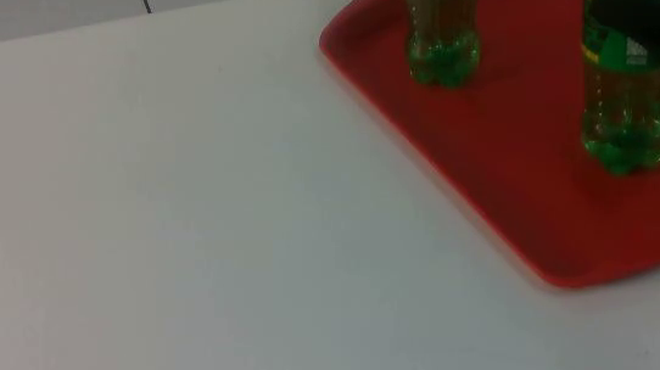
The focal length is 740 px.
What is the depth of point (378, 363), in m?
0.457
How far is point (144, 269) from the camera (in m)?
0.515
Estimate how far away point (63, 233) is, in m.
0.541
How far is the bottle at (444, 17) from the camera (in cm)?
57.2
